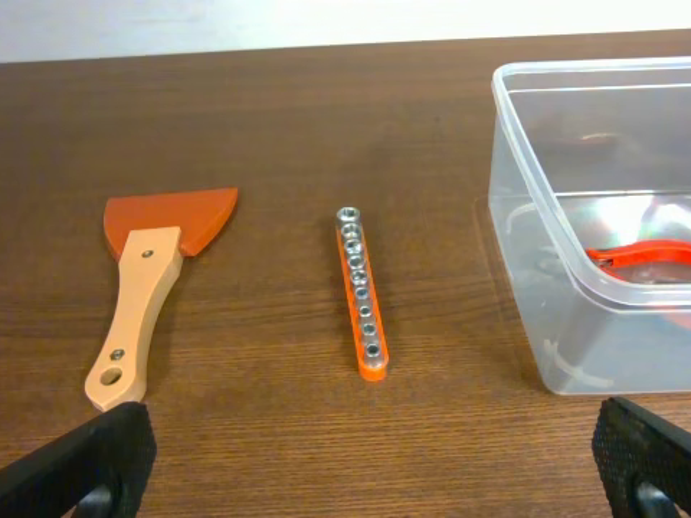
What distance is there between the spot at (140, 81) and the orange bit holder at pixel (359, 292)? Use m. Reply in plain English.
Straight-line distance, the spot at (140, 81) to the orange bit holder at pixel (359, 292): 0.405 m.

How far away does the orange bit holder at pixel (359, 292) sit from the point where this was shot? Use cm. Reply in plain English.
Seen from the camera, the orange bit holder at pixel (359, 292) lies at a depth of 27.1 cm.

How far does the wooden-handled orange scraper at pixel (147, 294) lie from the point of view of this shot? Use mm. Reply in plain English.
In this image, the depth of the wooden-handled orange scraper at pixel (147, 294) is roughly 283 mm.

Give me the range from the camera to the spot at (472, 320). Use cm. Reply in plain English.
Seen from the camera, the spot at (472, 320) lies at a depth of 27.3 cm.

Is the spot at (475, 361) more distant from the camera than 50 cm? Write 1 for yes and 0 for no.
0

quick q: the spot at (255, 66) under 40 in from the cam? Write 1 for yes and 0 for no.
1

